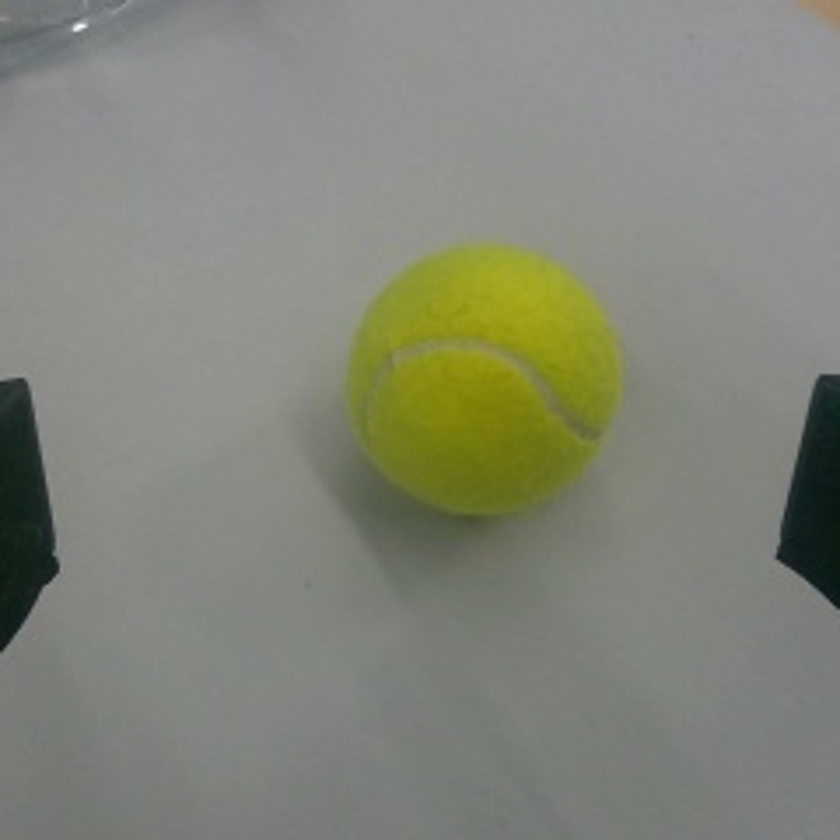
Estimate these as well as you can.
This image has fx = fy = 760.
the fuzzy yellow-green tennis ball at (484, 365) width, estimated (cm): 6.2
the fuzzy yellow-green tennis ball at (484, 365) z-depth (cm): 16.1
